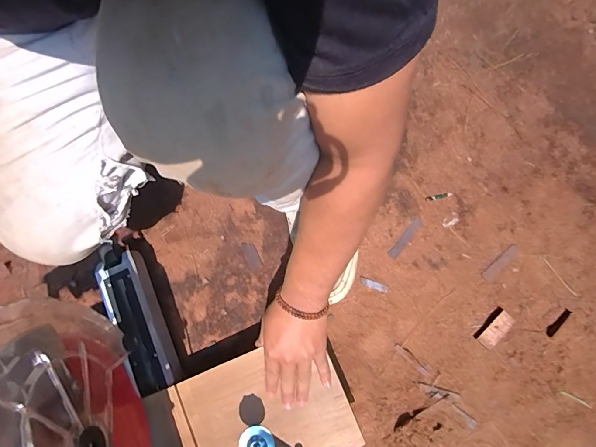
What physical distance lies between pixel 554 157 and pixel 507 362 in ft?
1.221

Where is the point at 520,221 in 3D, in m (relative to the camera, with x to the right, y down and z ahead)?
(0.392, -0.003, 0.615)

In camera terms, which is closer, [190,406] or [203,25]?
[203,25]

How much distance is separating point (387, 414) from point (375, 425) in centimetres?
2.8

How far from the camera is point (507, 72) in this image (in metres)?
0.661

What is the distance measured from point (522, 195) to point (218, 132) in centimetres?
61.8

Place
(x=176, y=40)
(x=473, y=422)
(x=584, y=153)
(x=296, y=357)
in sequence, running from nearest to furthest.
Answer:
(x=176, y=40)
(x=296, y=357)
(x=473, y=422)
(x=584, y=153)

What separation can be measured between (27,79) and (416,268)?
58.7cm

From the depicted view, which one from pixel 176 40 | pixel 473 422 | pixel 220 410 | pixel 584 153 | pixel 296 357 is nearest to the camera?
pixel 176 40

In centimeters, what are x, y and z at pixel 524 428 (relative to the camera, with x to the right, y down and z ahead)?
(36.1, 32.7, 55.6)

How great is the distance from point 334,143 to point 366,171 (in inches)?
1.54

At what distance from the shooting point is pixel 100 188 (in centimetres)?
39.6

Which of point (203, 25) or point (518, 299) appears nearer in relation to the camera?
point (203, 25)

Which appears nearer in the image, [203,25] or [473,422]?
[203,25]

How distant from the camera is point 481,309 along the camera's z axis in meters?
0.589

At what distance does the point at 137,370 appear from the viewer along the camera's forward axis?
0.538 meters

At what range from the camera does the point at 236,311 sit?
0.607m

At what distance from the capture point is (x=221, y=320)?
1.983 feet

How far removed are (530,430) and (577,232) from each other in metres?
0.337

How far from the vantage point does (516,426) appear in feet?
1.824

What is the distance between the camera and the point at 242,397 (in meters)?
0.504

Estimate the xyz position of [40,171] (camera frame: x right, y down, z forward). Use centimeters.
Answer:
(-27.5, -5.6, 37.1)

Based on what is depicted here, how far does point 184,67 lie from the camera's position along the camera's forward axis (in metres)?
0.177
